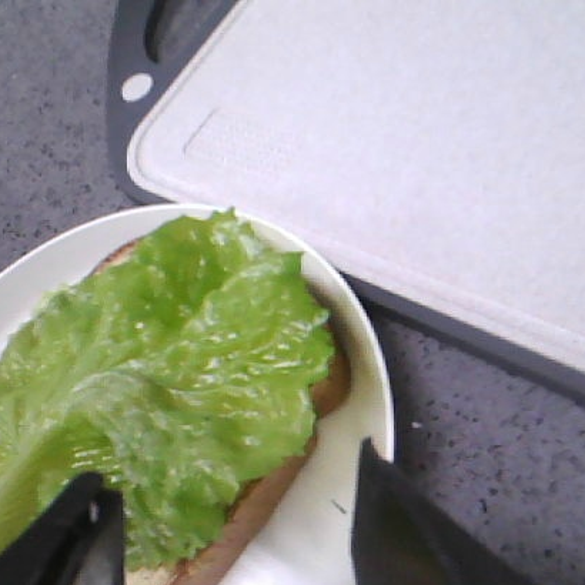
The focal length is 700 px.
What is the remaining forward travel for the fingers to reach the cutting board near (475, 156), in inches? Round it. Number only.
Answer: 5
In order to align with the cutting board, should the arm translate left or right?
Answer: right
